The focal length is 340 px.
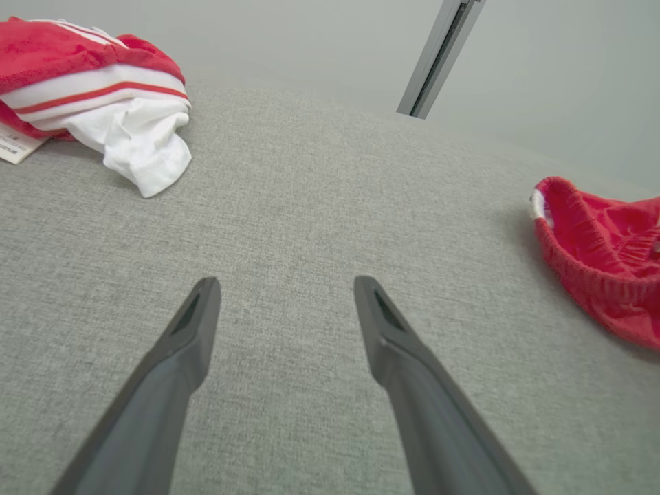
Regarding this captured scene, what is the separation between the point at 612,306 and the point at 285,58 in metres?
0.667

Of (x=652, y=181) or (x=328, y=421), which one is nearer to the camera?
(x=328, y=421)

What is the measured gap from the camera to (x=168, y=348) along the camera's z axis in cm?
7.3

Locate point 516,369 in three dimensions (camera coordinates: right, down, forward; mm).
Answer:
(89, 59, 167)

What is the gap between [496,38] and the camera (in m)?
0.650

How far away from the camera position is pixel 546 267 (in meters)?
0.230

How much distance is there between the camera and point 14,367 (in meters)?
0.105

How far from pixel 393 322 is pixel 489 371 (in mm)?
101

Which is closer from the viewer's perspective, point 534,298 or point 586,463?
point 586,463

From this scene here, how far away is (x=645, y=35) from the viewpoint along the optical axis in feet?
2.096

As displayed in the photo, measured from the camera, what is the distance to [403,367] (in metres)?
0.074

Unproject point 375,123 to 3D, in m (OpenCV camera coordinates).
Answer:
(0.044, -0.121, 0.341)

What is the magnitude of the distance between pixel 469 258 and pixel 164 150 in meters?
0.190

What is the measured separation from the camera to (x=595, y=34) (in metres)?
0.641

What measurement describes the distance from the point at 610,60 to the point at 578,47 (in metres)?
0.072

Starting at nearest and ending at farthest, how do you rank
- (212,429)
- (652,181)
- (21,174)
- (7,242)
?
(212,429) → (7,242) → (21,174) → (652,181)

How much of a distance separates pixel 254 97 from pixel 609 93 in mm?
761

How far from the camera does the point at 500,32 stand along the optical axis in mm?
644

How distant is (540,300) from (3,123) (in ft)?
1.054

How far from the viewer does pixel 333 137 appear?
0.932 feet

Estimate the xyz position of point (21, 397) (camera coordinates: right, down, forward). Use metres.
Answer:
(-0.107, 0.052, 0.101)

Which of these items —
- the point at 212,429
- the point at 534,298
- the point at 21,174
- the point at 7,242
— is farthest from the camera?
the point at 534,298

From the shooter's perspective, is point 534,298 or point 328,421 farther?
point 534,298
